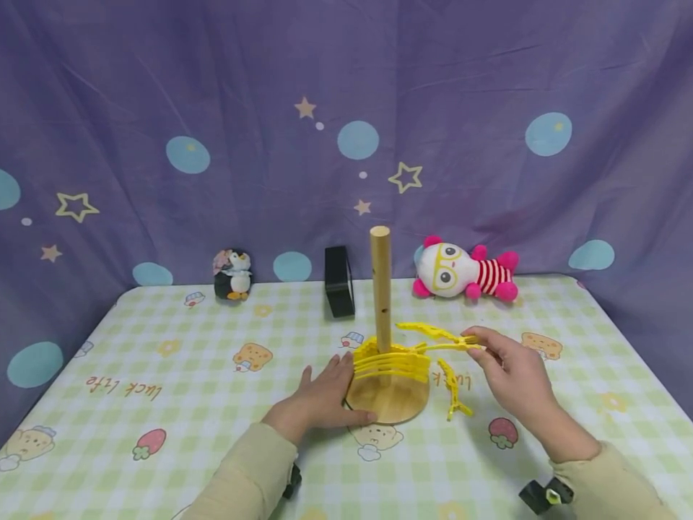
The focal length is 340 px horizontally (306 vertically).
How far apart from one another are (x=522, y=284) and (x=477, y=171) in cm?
28.8

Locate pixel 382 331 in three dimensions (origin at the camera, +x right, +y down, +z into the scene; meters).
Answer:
(0.046, 0.101, 0.439)

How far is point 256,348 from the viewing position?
62.9 cm

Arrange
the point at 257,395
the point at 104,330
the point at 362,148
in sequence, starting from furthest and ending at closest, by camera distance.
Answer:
the point at 104,330, the point at 362,148, the point at 257,395

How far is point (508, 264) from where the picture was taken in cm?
67.0

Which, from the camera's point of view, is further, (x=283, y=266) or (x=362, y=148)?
(x=283, y=266)

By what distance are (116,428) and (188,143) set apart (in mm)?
520

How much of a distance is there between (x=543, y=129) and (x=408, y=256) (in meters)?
0.355

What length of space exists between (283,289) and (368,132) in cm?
39.4

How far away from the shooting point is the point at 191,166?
62.8 cm

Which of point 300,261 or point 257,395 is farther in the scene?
point 300,261

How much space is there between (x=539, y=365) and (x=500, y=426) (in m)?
0.167

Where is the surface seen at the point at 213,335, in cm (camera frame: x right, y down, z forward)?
(-25.3, 16.0, 65.9)

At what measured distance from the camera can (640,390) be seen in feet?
1.696

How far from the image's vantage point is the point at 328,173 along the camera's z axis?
64.0 cm

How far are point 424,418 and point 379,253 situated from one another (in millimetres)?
324

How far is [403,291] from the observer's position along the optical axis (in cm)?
72.9

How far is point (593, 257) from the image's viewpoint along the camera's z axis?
67.2 cm

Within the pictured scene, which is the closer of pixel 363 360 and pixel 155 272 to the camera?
pixel 363 360

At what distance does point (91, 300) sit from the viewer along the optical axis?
2.383 feet

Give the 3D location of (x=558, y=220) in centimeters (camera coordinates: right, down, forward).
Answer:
(40.3, -8.3, 64.9)

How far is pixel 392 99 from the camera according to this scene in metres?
0.550

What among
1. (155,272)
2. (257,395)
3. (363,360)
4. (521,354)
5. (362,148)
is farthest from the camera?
(155,272)
